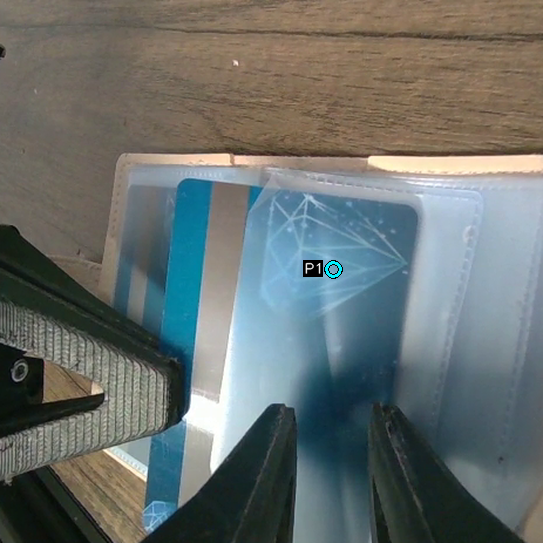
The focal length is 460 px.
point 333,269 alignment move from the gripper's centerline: 0.0 cm to the right, 3.1 cm up.
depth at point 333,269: 9.6 cm.
